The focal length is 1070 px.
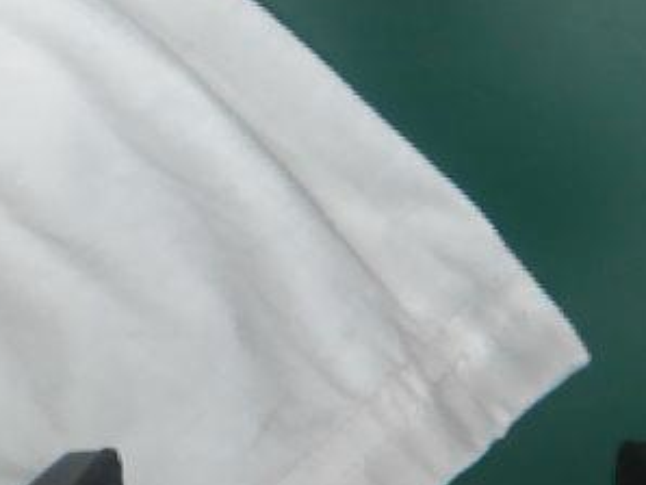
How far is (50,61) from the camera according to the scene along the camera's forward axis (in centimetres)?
16.8

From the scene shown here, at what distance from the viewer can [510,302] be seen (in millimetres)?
178

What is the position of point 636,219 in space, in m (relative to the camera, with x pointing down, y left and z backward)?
(-0.004, -0.051, -0.174)

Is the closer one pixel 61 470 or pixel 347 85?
pixel 61 470

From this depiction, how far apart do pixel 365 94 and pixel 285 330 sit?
0.138 feet

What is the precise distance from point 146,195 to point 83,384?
0.03 m

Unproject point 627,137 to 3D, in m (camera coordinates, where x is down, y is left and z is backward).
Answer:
(-0.017, -0.049, -0.171)

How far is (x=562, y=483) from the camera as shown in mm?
188

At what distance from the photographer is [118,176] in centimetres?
17.4

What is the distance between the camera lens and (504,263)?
0.581ft

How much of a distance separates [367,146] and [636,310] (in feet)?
0.17

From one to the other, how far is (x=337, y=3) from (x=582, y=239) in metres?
0.06

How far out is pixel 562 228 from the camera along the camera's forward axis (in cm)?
17.6

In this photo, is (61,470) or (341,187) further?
(341,187)

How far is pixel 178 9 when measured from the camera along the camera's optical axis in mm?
167

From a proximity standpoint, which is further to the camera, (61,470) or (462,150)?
(462,150)

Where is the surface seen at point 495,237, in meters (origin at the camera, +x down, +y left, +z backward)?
(-0.001, -0.029, -0.177)

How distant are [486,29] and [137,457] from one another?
9.3 centimetres

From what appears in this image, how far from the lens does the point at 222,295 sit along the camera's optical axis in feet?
0.59

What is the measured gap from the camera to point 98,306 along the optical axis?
0.18 meters
